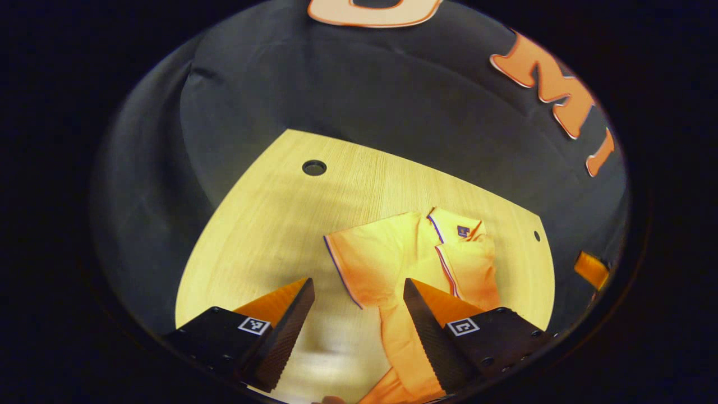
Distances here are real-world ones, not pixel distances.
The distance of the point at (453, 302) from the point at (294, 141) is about 57 cm.
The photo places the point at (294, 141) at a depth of 50 cm.
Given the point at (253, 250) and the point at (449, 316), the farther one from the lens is the point at (253, 250).
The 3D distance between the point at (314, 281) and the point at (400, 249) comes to 18 cm.
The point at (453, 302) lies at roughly 9 cm from the camera.
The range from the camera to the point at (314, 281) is 27 cm.
